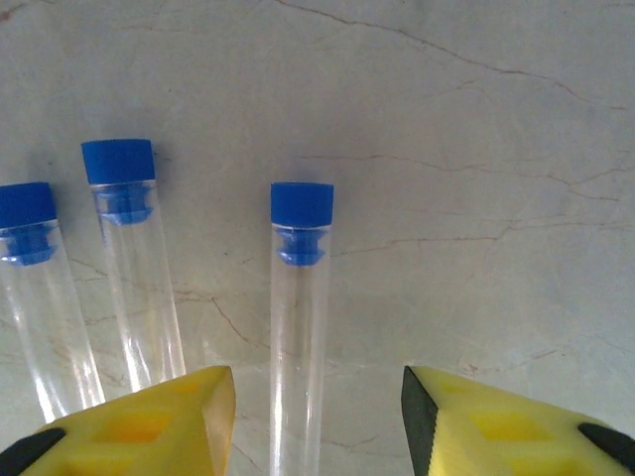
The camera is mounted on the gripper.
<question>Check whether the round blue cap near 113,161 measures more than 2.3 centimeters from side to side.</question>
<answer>No.</answer>
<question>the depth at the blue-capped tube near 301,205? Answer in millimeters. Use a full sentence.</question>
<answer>The range from the camera to the blue-capped tube near 301,205 is 98 millimeters.</answer>
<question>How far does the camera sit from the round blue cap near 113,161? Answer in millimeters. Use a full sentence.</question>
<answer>In this image, the depth of the round blue cap near 113,161 is roughly 93 millimeters.</answer>
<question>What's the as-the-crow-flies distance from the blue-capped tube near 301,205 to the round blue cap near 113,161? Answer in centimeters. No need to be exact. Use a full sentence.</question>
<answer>Going straight from the blue-capped tube near 301,205 to the round blue cap near 113,161 covers 5 centimeters.</answer>
